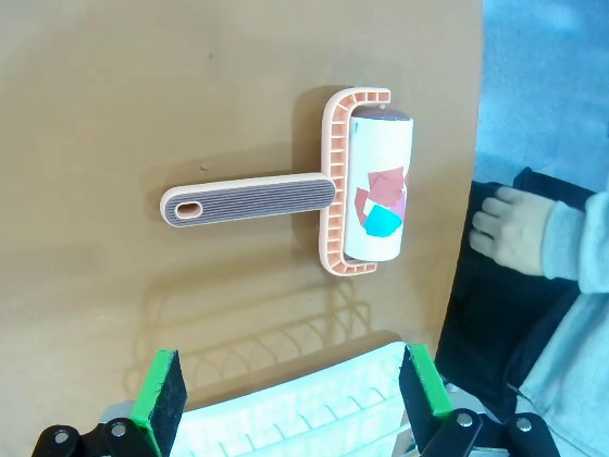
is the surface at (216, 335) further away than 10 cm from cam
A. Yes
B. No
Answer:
A
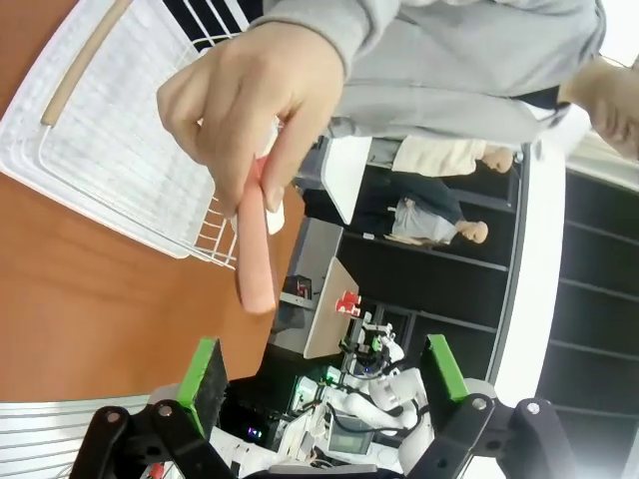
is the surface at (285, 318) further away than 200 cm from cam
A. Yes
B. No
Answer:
A
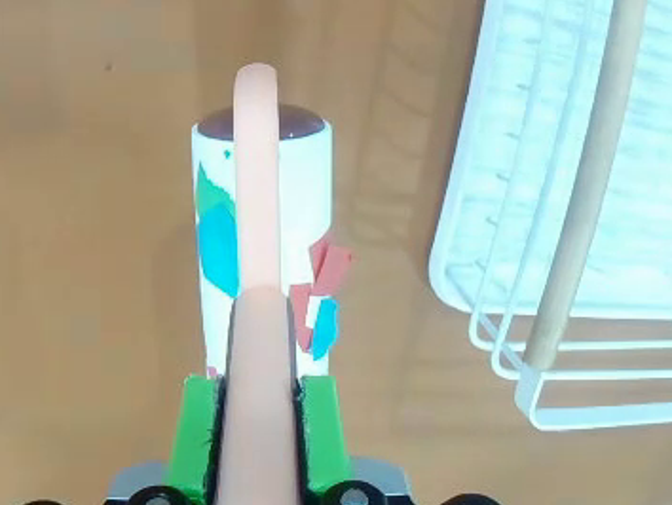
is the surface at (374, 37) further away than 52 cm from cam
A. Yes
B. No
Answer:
B
